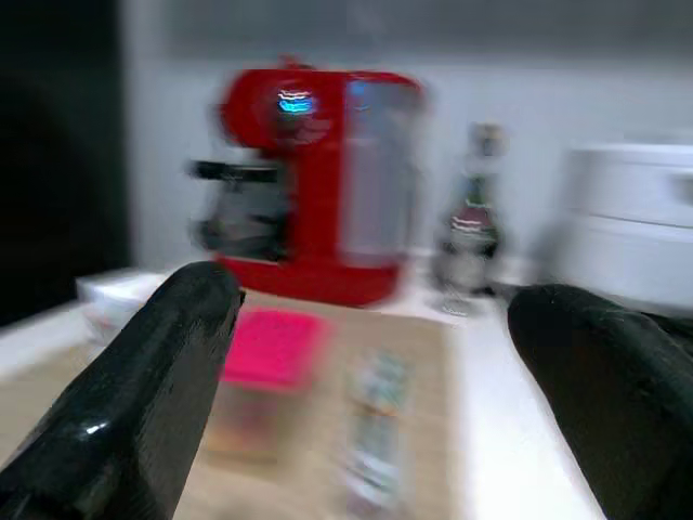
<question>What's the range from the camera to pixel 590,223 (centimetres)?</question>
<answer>45.8 cm</answer>
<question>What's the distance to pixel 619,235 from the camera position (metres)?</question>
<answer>0.445 m</answer>
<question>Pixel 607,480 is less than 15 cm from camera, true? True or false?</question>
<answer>True</answer>
